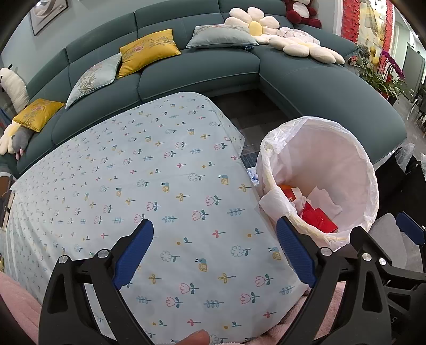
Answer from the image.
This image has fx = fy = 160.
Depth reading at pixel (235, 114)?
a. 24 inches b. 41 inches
b.
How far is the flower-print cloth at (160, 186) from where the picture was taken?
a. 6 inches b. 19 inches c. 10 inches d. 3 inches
c.
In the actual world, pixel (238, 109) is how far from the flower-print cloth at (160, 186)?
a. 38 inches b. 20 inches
a.
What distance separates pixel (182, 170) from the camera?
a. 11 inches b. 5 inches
a.
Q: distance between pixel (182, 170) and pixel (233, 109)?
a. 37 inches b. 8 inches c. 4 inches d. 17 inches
a.
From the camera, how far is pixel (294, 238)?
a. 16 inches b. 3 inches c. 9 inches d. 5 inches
b.
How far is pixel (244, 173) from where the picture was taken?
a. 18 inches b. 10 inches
b.
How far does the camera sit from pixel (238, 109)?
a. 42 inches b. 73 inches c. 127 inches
a.
